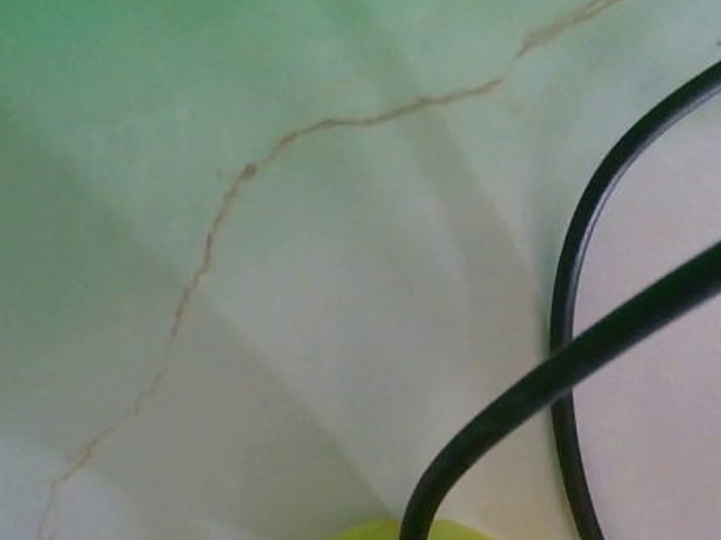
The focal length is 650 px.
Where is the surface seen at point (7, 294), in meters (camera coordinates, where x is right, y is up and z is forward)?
(-0.051, -0.004, 0.097)

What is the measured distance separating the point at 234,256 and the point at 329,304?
1.5cm

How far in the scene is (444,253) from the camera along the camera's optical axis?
93 mm

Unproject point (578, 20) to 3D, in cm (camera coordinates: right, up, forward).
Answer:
(3.1, 3.5, 9.2)

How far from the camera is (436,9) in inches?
3.69

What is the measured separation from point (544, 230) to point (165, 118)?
57mm

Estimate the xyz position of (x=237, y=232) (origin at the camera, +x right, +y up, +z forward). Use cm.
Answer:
(-1.8, 0.5, 9.5)

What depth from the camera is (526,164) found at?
92 mm

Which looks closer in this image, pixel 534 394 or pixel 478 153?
pixel 534 394

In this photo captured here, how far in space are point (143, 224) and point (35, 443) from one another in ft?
0.12

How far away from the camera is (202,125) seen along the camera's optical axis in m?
0.10

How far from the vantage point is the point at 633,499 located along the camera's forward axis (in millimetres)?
89

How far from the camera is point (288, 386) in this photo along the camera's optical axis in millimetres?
94

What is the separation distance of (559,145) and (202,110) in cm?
5.1

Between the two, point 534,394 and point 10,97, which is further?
point 10,97

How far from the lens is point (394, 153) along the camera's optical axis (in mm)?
94

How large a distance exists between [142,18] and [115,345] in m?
0.05

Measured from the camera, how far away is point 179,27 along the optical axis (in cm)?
9.6

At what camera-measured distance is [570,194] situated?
0.09 m

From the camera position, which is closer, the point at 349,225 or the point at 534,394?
the point at 534,394
